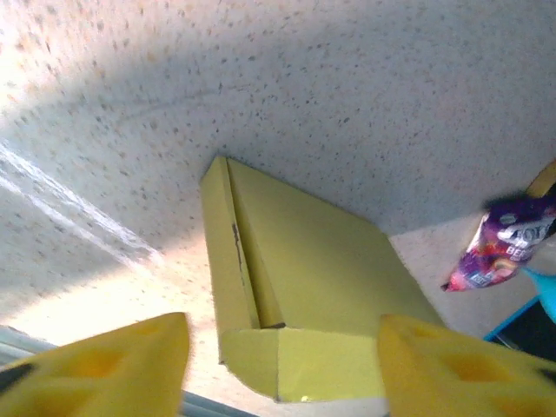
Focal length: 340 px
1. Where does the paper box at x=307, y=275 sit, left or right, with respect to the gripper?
right
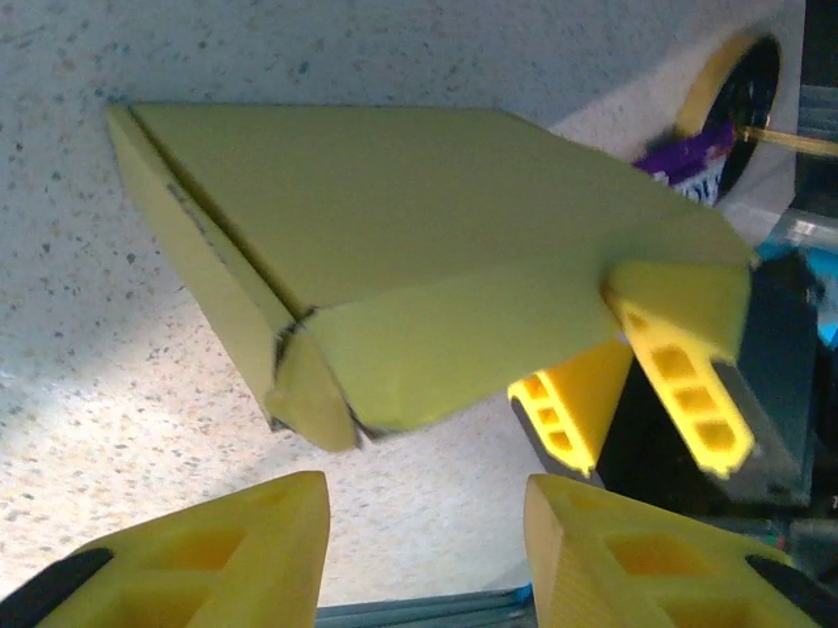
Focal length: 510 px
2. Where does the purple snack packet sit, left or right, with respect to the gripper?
right
